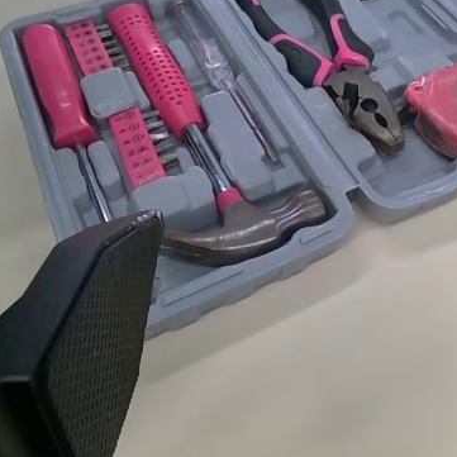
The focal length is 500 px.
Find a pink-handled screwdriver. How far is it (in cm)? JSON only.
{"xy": [46, 50], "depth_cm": 26.8}
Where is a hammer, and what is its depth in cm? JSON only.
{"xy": [251, 232], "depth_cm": 21.6}
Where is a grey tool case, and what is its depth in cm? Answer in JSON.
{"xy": [420, 31], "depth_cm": 30.4}
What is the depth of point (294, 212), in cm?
22.4
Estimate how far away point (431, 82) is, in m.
0.27
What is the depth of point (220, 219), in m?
0.23
